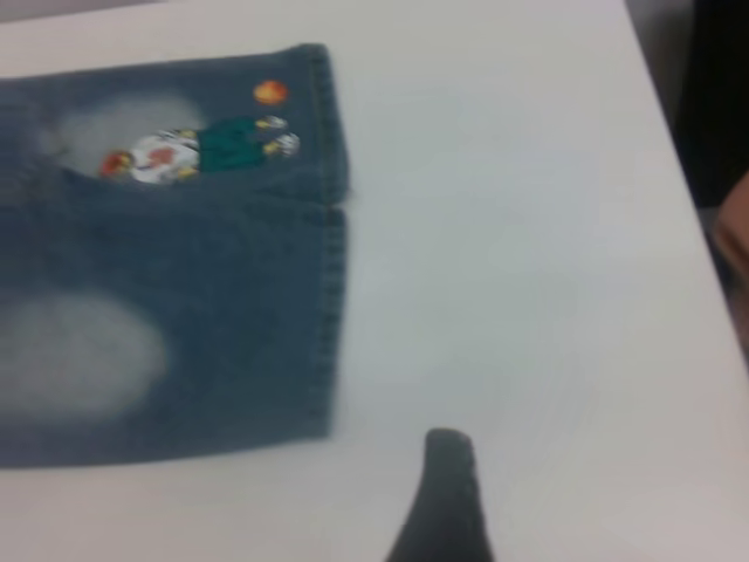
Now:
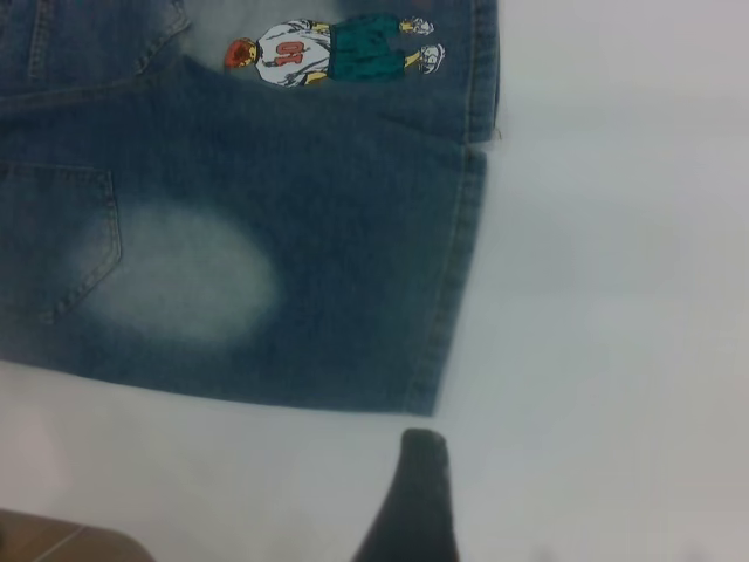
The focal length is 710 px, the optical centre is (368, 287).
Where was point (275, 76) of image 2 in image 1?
[148, 176]
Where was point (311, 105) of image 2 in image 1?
[185, 194]
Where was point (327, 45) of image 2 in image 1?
[194, 146]
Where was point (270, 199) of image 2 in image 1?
[154, 275]
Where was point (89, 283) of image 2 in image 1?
out of view
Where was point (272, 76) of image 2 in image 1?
[145, 177]
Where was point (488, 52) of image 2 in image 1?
[334, 133]
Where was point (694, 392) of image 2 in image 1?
[552, 371]
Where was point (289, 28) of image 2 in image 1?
[158, 138]
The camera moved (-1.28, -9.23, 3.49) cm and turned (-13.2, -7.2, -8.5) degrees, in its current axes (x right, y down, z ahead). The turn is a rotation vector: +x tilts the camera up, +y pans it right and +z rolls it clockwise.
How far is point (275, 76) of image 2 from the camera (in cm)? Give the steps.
Same point in image 1: (148, 176)
Lens distortion: small
Corrected for the turn = (148, 176) rotated by (13.2, 7.2, 8.5) degrees = (263, -21)
Disparity in y = -21 − 76 = -97 px
Pixels from centre = -21 − 287 = -308 px
Depth = (focal length × move down − pixels from centre × move ahead) / disparity = (710 × (-9.23) − (-308) × 3.49) / (-97) = (-6553.3 − (-1074.92)) / (-97) = -5478.38 / (-97) = 56.5 cm
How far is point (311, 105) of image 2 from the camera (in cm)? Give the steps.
Same point in image 1: (185, 194)
Lens distortion: small
Corrected for the turn = (185, 194) rotated by (13.2, 7.2, 8.5) degrees = (298, 3)
Disparity in y = 3 − 105 = -102 px
Pixels from centre = 3 − 287 = -284 px
Depth = (focal length × move down − pixels from centre × move ahead) / disparity = (710 × (-9.23) − (-284) × 3.49) / (-102) = (-6553.3 − (-991.16)) / (-102) = -5562.14 / (-102) = 54.5 cm
